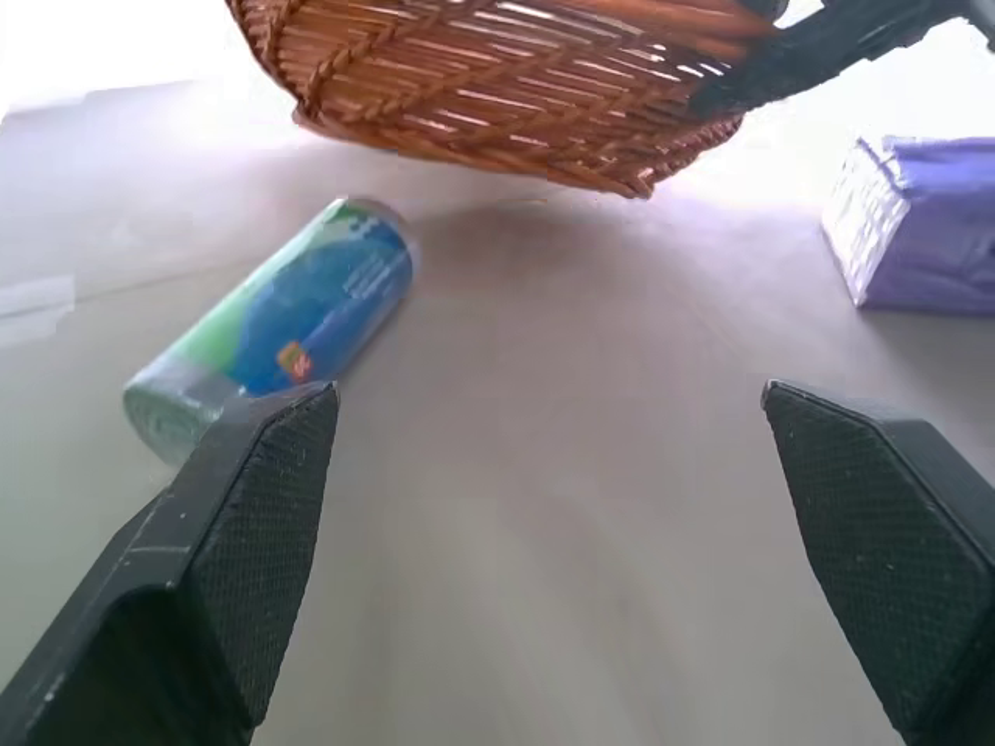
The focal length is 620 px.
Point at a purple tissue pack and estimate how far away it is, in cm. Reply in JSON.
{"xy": [910, 210], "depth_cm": 26.2}
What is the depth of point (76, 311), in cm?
29.7
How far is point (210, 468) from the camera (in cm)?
6.8
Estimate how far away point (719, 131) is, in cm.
30.6
